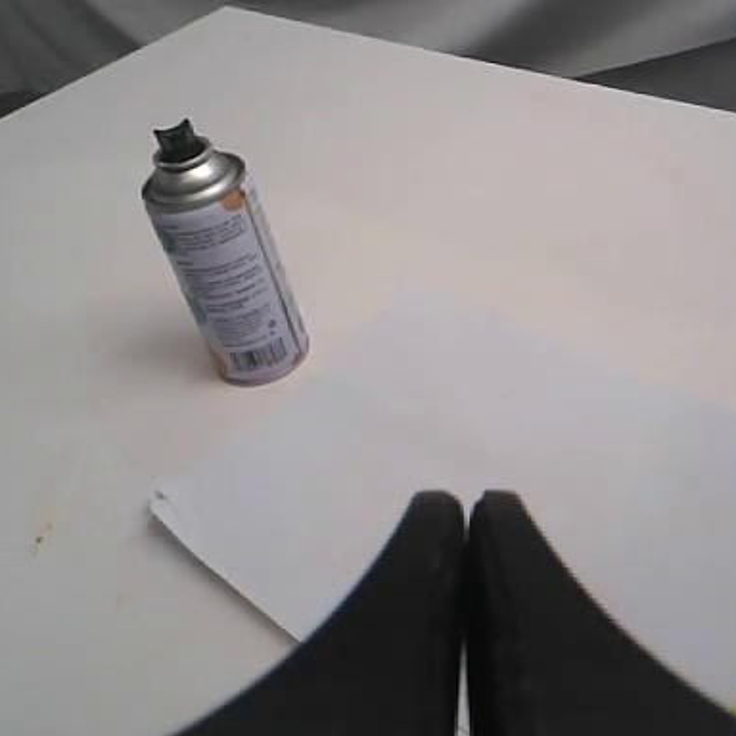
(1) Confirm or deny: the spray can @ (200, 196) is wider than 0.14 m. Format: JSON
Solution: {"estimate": false}
